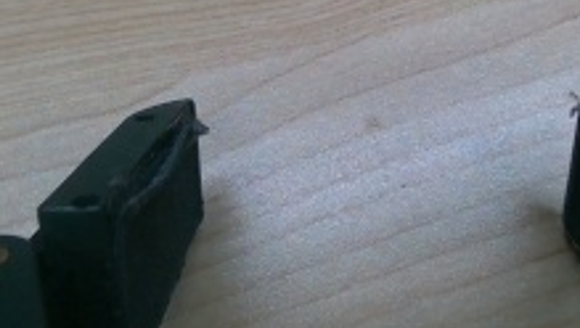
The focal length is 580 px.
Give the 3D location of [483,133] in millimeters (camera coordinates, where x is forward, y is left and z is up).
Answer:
(117, -40, 6)

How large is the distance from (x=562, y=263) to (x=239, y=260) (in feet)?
0.20

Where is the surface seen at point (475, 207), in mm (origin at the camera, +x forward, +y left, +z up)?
(111, -36, -8)

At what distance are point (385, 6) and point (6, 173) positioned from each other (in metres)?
0.09

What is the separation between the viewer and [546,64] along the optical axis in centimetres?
12.2

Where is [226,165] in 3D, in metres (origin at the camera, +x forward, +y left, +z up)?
(0.118, 0.013, 0.000)

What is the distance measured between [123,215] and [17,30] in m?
0.09

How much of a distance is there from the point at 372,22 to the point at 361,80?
0.051 feet

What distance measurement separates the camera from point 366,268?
10.9cm

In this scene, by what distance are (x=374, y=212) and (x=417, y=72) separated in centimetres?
3.3

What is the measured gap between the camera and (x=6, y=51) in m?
0.13

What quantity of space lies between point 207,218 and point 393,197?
0.04 metres

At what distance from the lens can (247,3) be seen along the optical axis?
13.2cm

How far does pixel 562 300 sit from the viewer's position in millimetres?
104

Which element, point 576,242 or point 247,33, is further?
point 247,33

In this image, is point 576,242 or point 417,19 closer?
point 576,242

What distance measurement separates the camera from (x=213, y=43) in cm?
12.8

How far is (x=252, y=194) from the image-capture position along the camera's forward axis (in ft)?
0.38

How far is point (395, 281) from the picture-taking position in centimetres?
10.8

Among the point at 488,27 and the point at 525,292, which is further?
the point at 488,27

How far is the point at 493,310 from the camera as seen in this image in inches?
4.11
